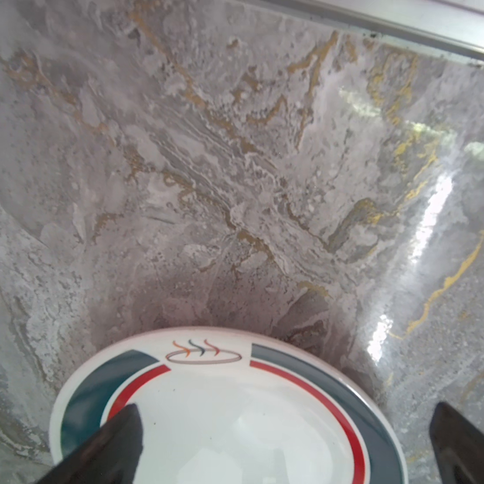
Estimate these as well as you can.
| fingertips → the white teal-rimmed plate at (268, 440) | 3.1 inches. |
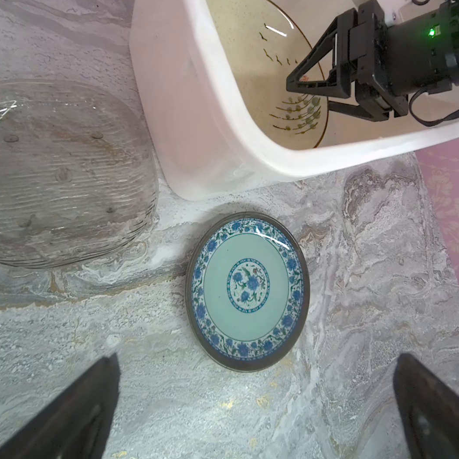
| fingertips → the teal plate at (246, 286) | 9.1 inches. |
